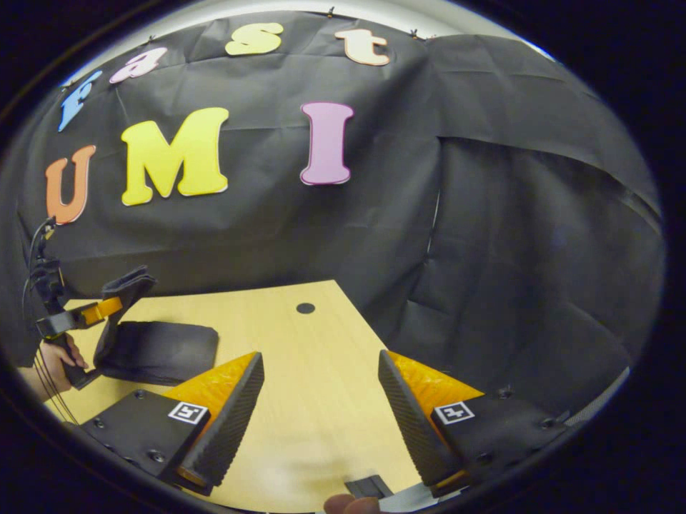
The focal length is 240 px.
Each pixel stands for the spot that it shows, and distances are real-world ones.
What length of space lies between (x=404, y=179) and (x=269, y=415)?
2.769ft

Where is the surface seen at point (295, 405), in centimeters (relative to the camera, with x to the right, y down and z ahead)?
(-7.9, 30.5, 32.9)

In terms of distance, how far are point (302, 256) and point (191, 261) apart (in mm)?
367

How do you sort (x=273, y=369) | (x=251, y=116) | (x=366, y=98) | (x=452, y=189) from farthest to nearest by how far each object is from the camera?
(x=452, y=189), (x=366, y=98), (x=251, y=116), (x=273, y=369)

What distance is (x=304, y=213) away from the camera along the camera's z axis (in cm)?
68.4

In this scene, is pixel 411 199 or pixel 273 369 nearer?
pixel 273 369

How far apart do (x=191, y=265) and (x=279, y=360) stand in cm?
44.5

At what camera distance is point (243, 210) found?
0.600m

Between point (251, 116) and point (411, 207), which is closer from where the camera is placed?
point (251, 116)

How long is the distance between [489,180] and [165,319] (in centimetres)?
114.1

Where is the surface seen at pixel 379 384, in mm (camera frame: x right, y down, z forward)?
(79, 287, 391)

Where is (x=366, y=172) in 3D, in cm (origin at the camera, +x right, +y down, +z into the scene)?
(8.2, -31.1, 69.8)

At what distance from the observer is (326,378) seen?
0.404 m

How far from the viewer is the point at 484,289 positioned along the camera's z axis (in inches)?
28.91

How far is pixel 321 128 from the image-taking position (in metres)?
0.575

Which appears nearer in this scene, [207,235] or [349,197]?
[207,235]

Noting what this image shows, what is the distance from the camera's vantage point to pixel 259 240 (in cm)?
66.4

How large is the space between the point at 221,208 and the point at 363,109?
56.0cm

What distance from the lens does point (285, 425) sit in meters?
0.280

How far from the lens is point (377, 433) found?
0.903 ft

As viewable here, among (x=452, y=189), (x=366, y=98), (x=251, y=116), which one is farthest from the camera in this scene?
(x=452, y=189)

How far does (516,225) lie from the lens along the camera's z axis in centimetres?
59.3

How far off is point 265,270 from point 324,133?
525 millimetres
